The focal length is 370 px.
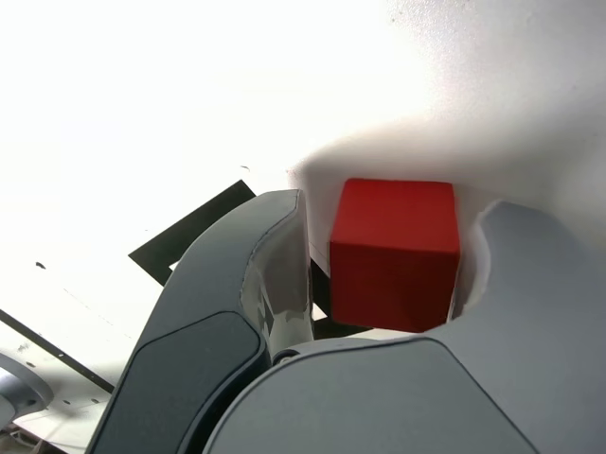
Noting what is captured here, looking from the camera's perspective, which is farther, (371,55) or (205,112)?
(205,112)

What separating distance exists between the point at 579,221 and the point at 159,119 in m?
0.17

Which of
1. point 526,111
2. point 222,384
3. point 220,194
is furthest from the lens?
point 220,194

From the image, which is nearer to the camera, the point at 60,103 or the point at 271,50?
the point at 271,50

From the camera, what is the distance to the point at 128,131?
0.521 feet

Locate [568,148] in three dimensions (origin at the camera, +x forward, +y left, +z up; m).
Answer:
(0.120, -0.088, 0.026)

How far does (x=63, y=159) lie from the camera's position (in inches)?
7.01

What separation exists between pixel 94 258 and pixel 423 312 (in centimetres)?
19.4

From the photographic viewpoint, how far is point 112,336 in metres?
0.28

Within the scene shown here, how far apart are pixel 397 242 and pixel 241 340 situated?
0.06m

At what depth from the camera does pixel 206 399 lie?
0.201ft

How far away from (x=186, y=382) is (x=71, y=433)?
0.54m

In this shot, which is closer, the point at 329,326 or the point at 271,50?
the point at 271,50

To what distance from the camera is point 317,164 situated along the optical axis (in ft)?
0.48

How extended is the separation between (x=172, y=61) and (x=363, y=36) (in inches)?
2.73

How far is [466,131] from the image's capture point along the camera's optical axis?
0.12m

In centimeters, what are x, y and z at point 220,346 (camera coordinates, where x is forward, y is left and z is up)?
(6.9, 1.5, -2.2)

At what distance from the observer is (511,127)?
12.0cm

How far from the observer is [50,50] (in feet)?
0.47

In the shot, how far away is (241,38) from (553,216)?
0.13m

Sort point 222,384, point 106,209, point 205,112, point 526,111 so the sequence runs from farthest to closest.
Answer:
point 106,209
point 205,112
point 526,111
point 222,384

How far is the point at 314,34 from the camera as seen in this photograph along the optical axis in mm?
118

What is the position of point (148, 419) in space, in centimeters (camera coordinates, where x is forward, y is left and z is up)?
(6.0, 2.5, -3.1)
